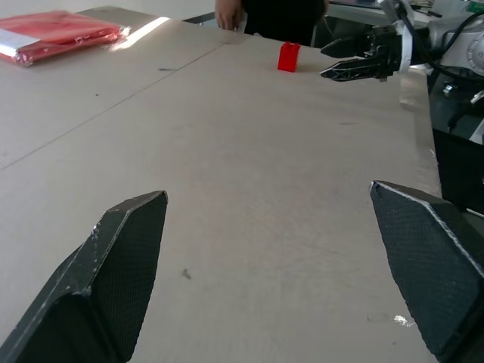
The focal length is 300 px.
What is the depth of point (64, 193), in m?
0.27
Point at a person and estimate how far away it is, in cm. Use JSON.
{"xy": [272, 15], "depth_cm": 86.4}
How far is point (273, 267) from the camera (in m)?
0.22
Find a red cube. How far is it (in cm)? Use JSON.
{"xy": [288, 57], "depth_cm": 51.1}
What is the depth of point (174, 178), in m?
0.29
